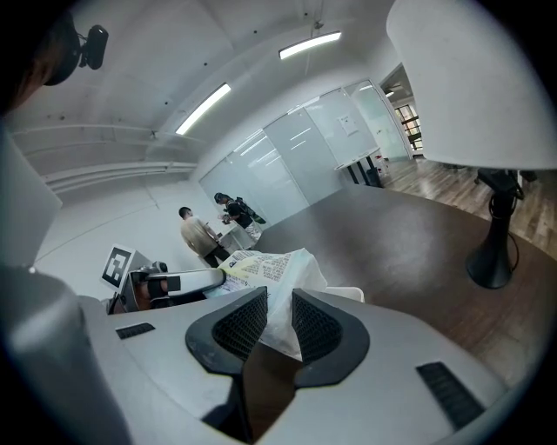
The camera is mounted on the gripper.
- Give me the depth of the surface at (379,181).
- 2.09 m
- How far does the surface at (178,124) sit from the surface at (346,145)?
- 3.73 m
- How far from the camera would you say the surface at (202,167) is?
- 2.93 m
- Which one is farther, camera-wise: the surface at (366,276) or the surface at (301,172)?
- the surface at (301,172)
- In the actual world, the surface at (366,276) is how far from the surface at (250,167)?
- 3.12 m
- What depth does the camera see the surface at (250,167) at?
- 2.86 m
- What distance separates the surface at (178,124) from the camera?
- 2.01 m
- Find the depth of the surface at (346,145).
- 2.48 m
